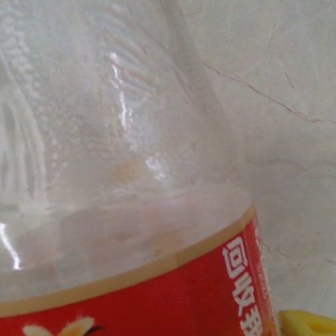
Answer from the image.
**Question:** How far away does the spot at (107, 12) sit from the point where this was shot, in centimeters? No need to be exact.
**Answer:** about 16 cm

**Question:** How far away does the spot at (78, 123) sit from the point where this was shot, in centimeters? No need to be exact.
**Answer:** about 17 cm

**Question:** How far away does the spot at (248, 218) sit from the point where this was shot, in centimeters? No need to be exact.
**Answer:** about 15 cm

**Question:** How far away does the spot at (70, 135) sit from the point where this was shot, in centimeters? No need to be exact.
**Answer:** about 17 cm

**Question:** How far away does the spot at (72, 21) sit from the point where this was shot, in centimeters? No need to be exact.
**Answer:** about 17 cm

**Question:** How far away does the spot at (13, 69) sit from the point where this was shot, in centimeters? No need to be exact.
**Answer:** about 17 cm

